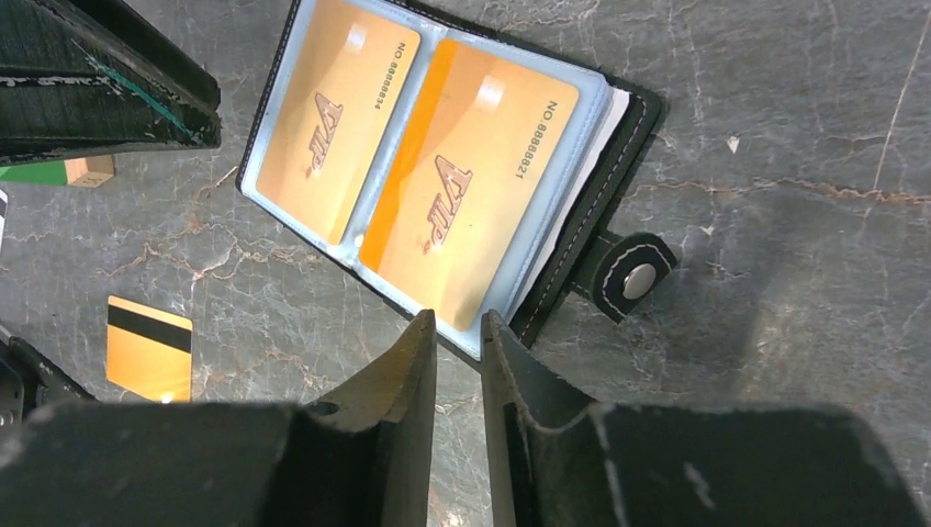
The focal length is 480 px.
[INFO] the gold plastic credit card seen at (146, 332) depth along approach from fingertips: 0.059 meters
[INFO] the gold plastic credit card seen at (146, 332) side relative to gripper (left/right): Left
